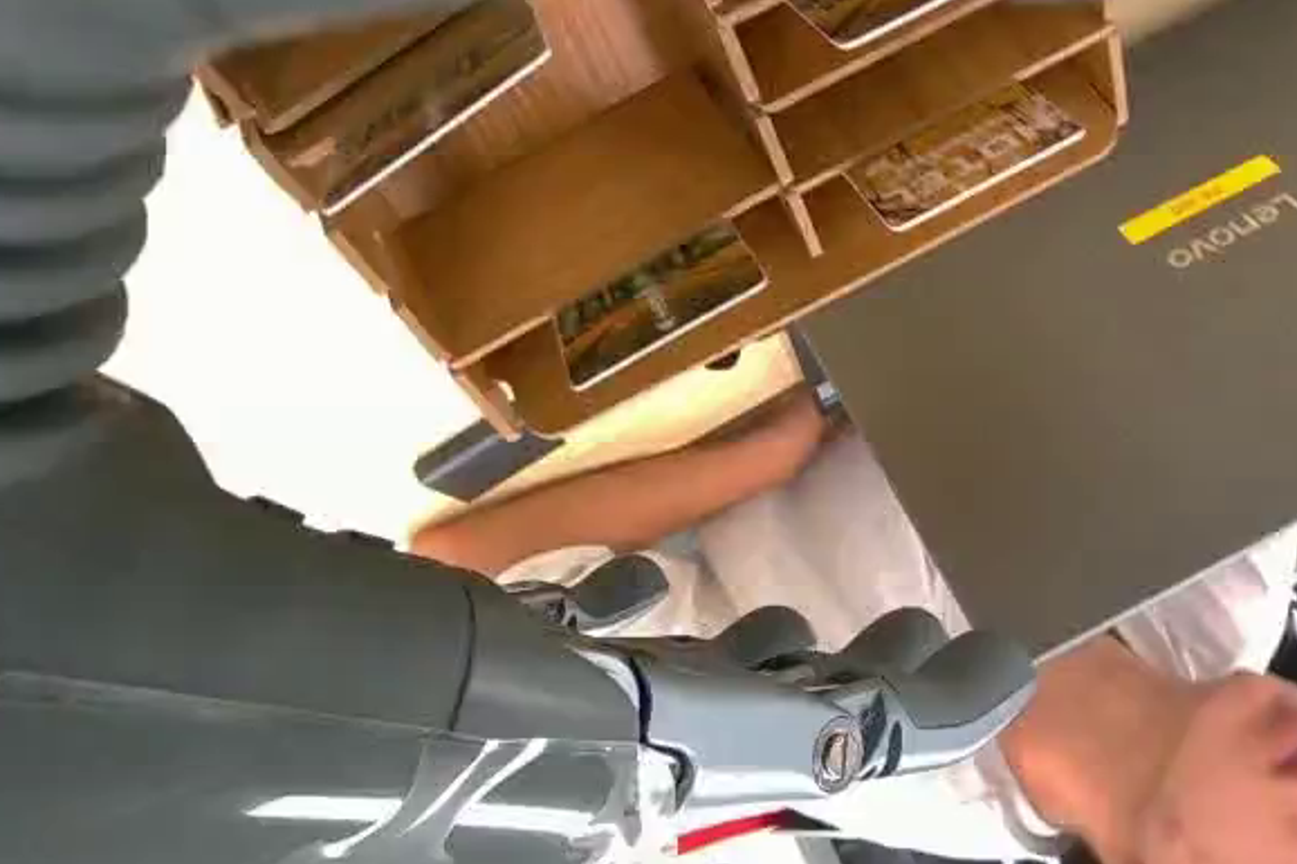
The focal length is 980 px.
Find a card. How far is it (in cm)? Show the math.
Location: (701, 279)
Edge pixels: (564, 353), (748, 250)
Size in pixels = √((748 − 564)² + (353 − 250)²) = 211 px
Physical size ≈ 5.2 cm
Distance from the camera = focal length × physical size / size in pixels = 980 × 5.2 / 211 = 24.2 cm
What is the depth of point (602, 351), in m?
0.233
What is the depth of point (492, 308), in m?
0.252
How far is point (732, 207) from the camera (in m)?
0.251
